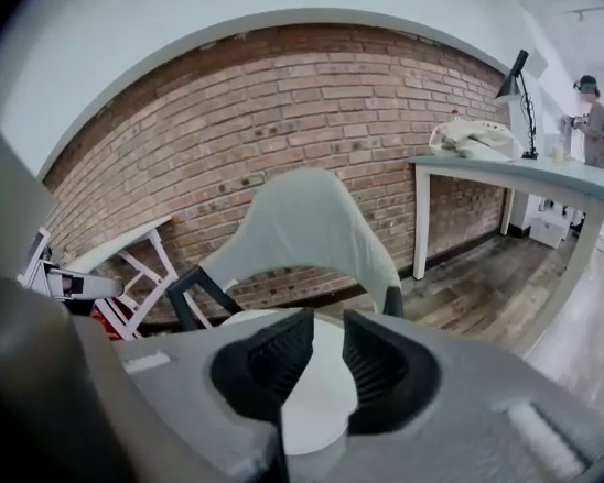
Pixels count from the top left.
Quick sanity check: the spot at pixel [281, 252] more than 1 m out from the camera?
Nope.
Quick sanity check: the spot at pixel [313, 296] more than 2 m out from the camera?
Nope.
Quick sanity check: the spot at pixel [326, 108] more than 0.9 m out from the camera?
Nope.
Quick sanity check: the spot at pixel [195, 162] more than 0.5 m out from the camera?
Yep.
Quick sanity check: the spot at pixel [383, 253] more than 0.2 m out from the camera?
Yep.
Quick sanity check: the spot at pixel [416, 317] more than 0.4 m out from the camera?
Yep.
